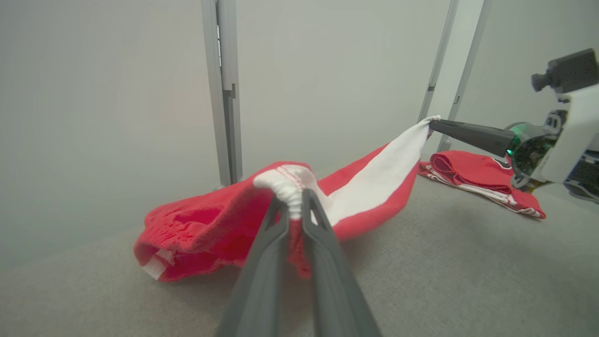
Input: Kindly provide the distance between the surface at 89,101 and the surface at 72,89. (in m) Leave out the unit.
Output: 0.029
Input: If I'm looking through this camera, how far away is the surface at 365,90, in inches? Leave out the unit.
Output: 33.0
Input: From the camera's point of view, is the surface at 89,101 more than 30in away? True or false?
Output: False.
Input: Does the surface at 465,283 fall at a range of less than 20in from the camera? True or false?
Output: True.
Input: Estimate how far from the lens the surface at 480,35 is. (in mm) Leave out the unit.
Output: 879
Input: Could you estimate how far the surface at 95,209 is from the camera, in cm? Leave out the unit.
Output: 46.5
